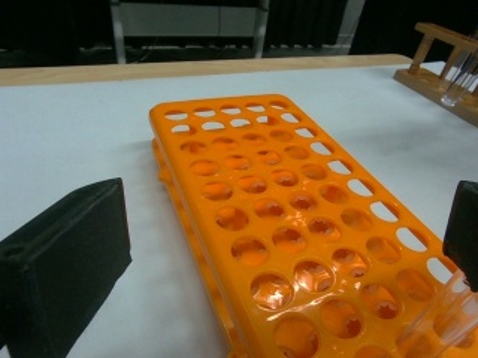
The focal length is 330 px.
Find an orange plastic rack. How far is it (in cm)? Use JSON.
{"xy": [315, 254], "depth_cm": 16.2}
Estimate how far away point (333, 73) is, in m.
0.50
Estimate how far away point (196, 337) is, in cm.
17.0
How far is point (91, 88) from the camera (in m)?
0.36
